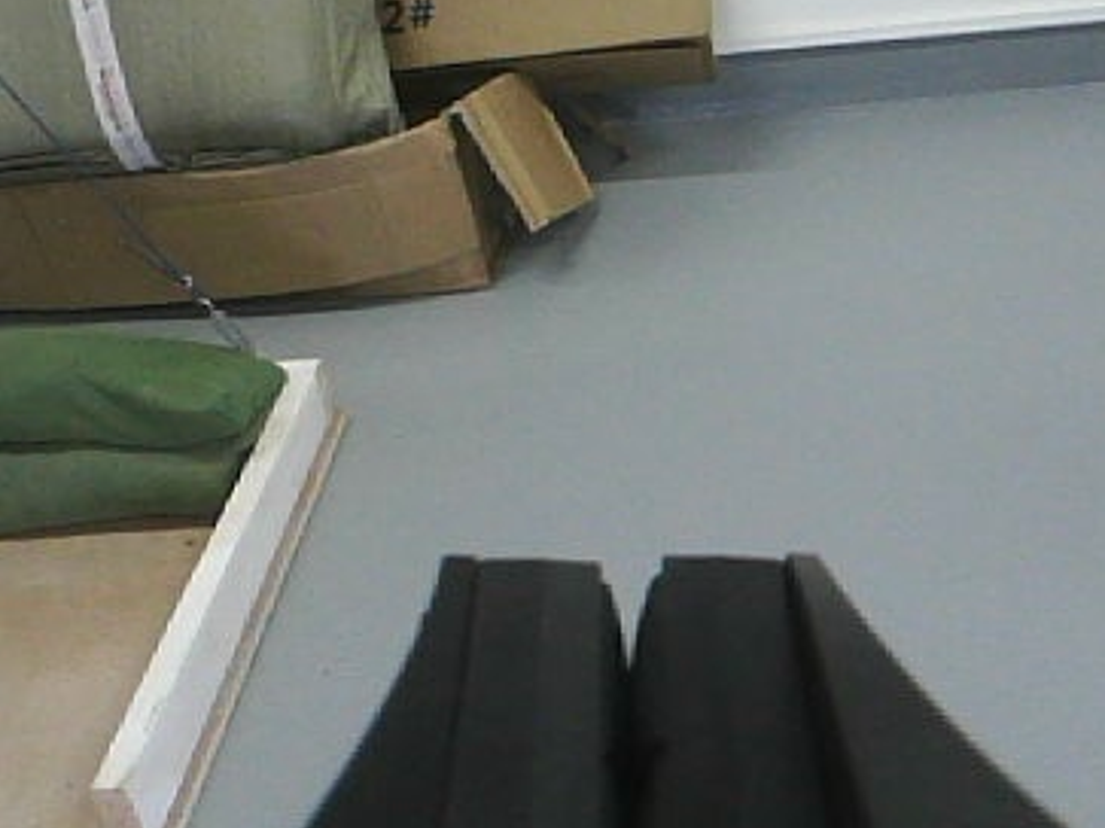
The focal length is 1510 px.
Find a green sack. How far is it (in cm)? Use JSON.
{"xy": [10, 385], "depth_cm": 161.2}
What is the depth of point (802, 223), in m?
2.140
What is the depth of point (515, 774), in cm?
10.5
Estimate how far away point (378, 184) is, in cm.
195.7
